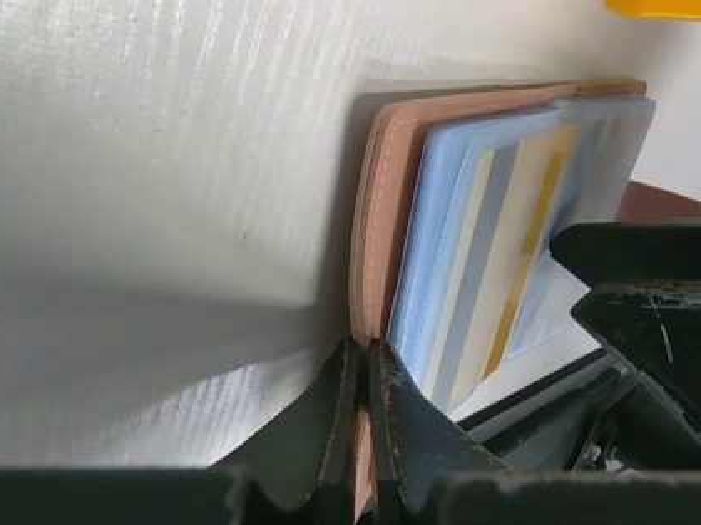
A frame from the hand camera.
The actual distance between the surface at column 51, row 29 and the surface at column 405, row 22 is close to 2.6 inches.
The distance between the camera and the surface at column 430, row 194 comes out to 5.4 inches.
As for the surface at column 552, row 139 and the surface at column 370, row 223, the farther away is the surface at column 552, row 139.
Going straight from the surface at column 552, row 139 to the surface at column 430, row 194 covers 2.3 inches.
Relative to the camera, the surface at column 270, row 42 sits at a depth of 4.0 inches.
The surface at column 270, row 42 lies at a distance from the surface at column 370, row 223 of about 1.7 inches.
